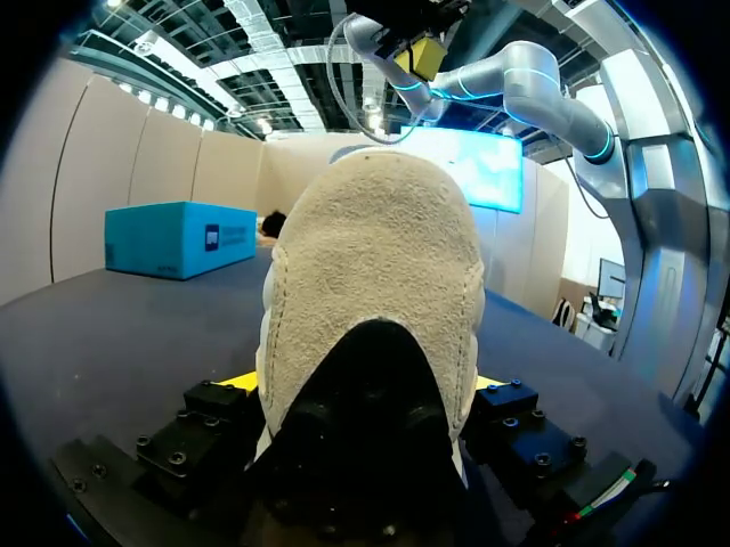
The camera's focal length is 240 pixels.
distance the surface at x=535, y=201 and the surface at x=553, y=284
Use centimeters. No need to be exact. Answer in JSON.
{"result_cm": 104}

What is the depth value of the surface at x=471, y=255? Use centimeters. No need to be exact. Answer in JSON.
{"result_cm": 6}

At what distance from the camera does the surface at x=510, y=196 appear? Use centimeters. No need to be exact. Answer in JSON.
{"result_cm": 157}

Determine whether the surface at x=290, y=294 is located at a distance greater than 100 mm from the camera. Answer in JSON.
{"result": false}

